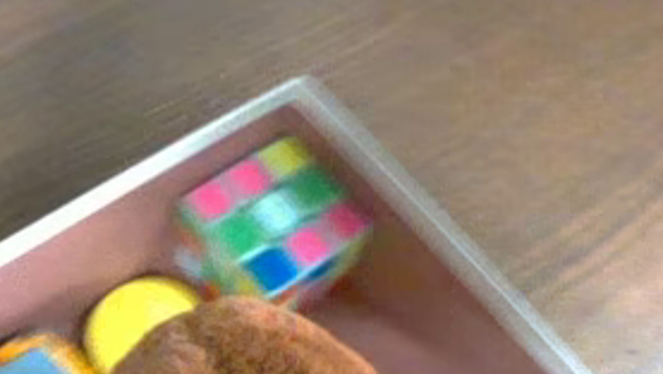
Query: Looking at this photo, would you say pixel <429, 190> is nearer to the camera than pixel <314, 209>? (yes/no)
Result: No.
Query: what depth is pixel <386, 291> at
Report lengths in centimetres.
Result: 33.8
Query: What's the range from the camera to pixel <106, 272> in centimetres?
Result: 31.4
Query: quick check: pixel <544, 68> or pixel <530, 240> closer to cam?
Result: pixel <530, 240>
